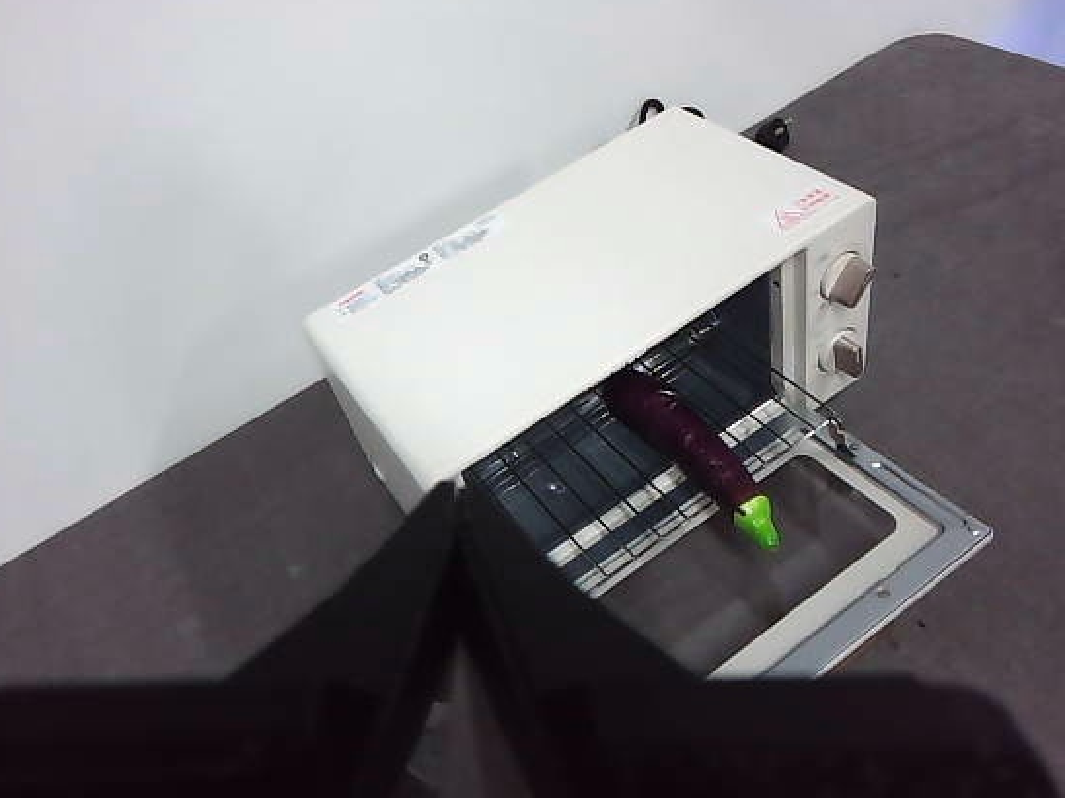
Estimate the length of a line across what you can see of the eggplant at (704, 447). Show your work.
Real span ≈ 3.4 cm
Endpoints: (684, 470), (718, 432)
Span in the image = √((718 - 684)² + (470 - 432)²) = 51 px
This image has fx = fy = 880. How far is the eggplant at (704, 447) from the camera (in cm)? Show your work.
Distance from the camera = focal length × real span / span in the image = 880 × 3.4 / 51 = 58.7 cm
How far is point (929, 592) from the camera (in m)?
0.602
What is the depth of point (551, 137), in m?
0.920
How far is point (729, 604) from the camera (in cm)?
63.5
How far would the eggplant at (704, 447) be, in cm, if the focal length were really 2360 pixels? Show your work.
Distance from the camera = focal length × real span / span in the image = 2360 × 3.4 / 51 = 157.3 cm
